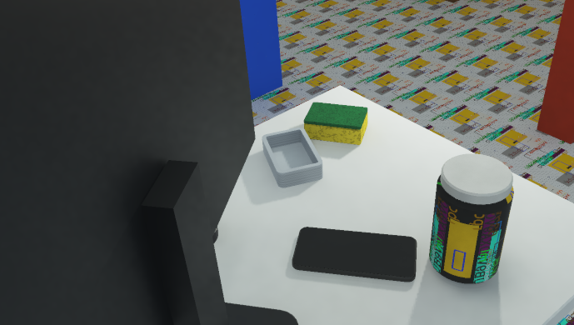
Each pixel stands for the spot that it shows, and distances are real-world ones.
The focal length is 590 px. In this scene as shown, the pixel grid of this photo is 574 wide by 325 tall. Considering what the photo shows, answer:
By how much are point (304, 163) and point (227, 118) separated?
31.6 centimetres

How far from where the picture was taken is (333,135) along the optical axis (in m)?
0.95

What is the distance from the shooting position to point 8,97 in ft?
0.91

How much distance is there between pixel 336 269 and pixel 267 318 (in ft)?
0.36

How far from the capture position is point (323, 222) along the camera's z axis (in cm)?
80.6

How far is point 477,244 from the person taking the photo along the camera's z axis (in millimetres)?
659

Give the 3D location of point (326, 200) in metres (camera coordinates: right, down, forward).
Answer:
(0.056, 0.054, 0.842)

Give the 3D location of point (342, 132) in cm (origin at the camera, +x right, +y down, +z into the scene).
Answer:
(8.9, -4.8, 93.7)

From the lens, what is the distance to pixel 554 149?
227.3 cm

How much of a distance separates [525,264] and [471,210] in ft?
0.49

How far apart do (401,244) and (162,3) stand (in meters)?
0.46

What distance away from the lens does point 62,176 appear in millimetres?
325

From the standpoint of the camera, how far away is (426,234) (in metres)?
0.78

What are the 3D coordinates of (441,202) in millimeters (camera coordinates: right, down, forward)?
(172, 44, 657)

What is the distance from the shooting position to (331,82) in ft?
9.18

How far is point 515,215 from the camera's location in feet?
2.60

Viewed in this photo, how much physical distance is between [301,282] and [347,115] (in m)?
0.33
